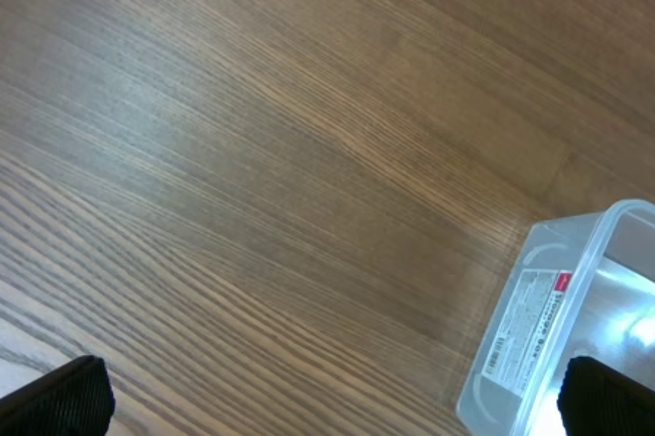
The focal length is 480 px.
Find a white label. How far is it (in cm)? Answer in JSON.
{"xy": [536, 297], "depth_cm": 30.3}
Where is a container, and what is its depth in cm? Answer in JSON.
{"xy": [635, 292], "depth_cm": 37.8}
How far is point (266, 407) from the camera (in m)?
0.327
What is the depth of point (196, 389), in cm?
32.0
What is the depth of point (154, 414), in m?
0.315
